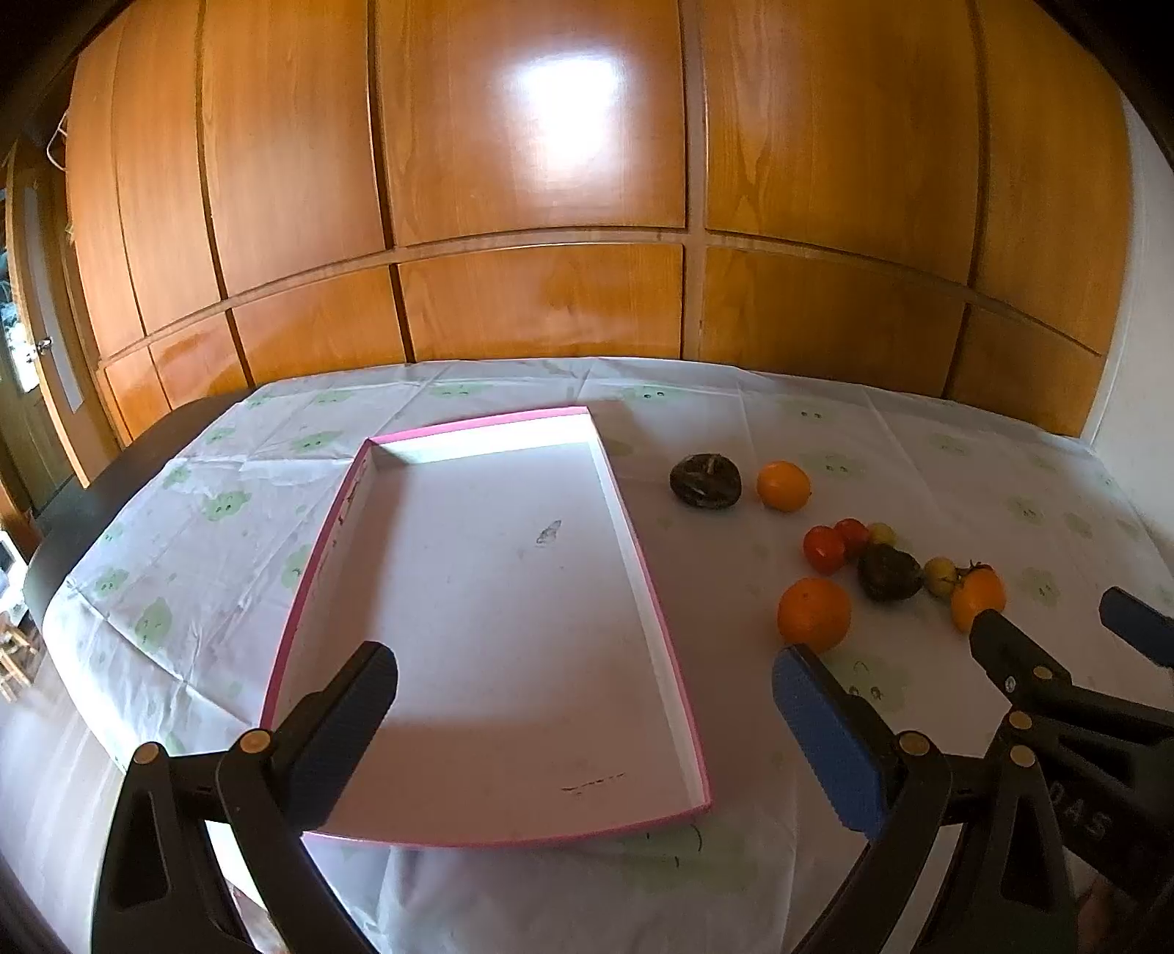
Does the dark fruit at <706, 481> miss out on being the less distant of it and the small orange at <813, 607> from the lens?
Yes
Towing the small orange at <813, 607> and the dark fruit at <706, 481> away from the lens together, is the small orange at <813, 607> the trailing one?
Yes
